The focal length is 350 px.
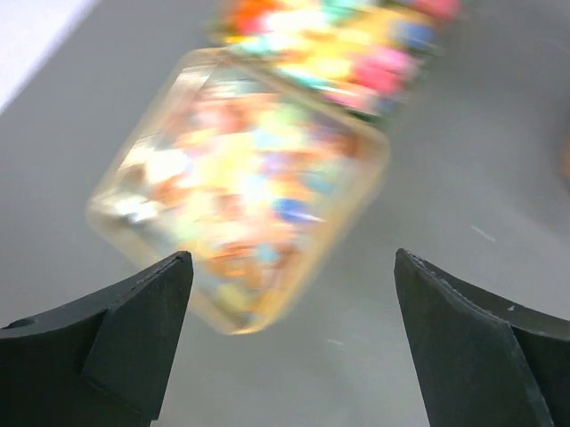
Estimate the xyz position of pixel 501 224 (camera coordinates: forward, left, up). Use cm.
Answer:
(27.6, -17.0, -0.8)

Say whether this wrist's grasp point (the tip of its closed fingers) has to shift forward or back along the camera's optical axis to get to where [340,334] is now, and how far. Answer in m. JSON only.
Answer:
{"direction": "forward", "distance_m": 0.141}

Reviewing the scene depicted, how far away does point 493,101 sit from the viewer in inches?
11.57

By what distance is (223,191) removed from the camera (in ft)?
1.078

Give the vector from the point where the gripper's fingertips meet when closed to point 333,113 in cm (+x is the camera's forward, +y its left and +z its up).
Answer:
(12.7, -3.4, 9.9)

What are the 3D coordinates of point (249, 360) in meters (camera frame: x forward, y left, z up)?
(0.304, 0.035, -0.129)

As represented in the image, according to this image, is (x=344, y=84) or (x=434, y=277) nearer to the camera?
(x=434, y=277)

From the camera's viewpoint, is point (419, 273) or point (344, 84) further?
point (344, 84)

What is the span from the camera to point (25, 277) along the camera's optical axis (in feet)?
1.243

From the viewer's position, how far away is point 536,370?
0.061m

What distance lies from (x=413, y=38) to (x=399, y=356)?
26.9 centimetres

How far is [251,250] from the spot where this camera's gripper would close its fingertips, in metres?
0.165

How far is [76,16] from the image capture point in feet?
1.393

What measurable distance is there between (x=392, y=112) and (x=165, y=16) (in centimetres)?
28.4

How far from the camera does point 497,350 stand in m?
0.072

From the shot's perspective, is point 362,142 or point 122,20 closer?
point 362,142

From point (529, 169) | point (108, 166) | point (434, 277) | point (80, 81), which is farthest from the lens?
point (80, 81)

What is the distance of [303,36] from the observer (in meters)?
0.329

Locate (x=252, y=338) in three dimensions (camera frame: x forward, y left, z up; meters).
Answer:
(0.307, 0.033, -0.110)

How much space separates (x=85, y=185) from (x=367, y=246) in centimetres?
30.9

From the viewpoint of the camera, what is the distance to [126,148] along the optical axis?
0.375 m

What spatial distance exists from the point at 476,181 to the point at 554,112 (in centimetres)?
8.4

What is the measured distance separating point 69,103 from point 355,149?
34.4 centimetres

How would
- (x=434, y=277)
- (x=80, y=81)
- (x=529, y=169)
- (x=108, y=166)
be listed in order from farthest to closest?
(x=80, y=81) → (x=108, y=166) → (x=529, y=169) → (x=434, y=277)

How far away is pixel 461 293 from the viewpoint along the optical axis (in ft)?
0.309

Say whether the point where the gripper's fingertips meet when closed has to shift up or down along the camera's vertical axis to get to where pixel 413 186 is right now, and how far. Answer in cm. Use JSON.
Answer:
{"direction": "up", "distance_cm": 4.3}

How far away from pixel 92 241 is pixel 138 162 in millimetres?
100
